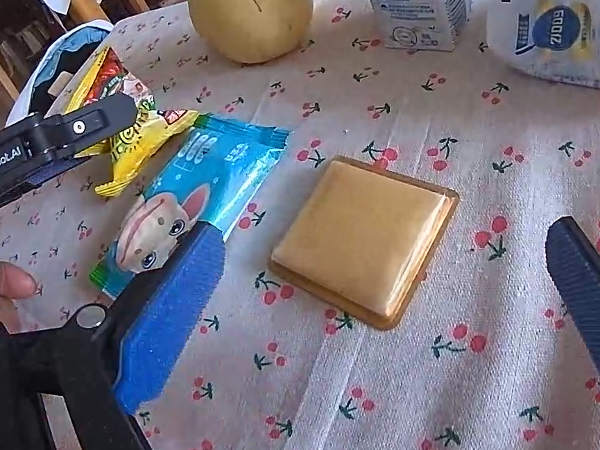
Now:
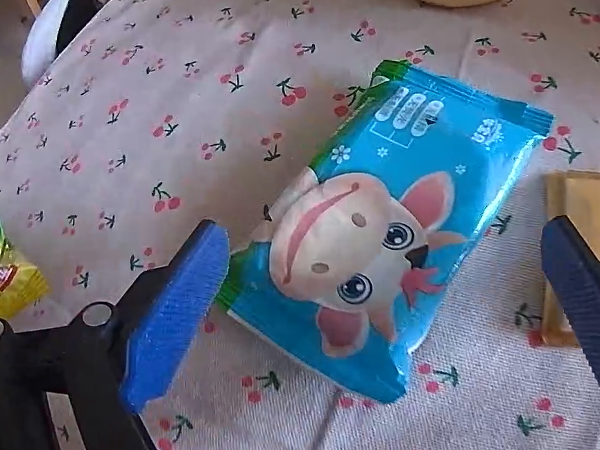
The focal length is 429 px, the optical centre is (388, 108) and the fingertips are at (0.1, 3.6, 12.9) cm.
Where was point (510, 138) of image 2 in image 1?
[251, 154]
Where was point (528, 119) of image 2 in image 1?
[274, 138]
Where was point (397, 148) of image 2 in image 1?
[186, 173]
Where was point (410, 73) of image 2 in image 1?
[210, 121]
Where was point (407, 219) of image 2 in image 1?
[183, 216]
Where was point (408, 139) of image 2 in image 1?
[192, 166]
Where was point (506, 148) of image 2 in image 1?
[245, 161]
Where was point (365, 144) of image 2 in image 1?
[170, 174]
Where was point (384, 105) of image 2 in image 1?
[184, 146]
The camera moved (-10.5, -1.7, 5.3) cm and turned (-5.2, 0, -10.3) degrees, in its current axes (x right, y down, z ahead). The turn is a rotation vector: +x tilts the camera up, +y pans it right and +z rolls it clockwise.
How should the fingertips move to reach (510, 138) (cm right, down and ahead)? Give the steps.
Same point in image 1: (251, 154)
Lens distortion: small
Without the rotation = (251, 154) rotated by (5.2, 0, 10.3) degrees = (249, 90)
Shift in x = 249 - 510 = -261 px
Pixels from centre = 249 - 388 = -139 px
Depth = (focal length * move right - pixels from centre * move ahead) / shift = (429 * (-10.5) - (-139) * 5.3) / (-261) = (-4504.5 - (-736.7)) / (-261) = -3767.8 / (-261) = 14.4 cm
Right of the camera = (x - centre x) * depth / focal length = (510 - 388) * 14.4 / 429 = 4.1 cm
Down from the camera = (y - centre y) * depth / focal length = (138 - 108) * 14.4 / 429 = 1.0 cm
Offset = (right, down, depth) - fingertips = (4.1, 1.0, 14.4) - (0.1, 3.6, 12.9) = (4.0, -2.6, 1.5) cm
Is that point where the fingertips would close? no
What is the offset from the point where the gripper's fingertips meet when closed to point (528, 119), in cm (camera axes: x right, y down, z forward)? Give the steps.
Same point in image 1: (274, 138)
Lens distortion: small
Without the rotation = (274, 138) rotated by (5.2, 0, 10.3) degrees = (274, 78)
Shift in x = 274 - 528 = -254 px
Pixels from centre = 274 - 388 = -114 px
Depth = (focal length * move right - pixels from centre * move ahead) / shift = (429 * (-10.5) - (-114) * 5.3) / (-254) = (-4504.5 - (-604.2)) / (-254) = -3900.3 / (-254) = 15.4 cm
Right of the camera ≈ 5.2 cm
Down from the camera ≈ 0.4 cm
Offset = (right, down, depth) - fingertips = (5.2, 0.4, 15.4) - (0.1, 3.6, 12.9) = (5.1, -3.2, 2.5) cm
Is that point where the fingertips would close? no
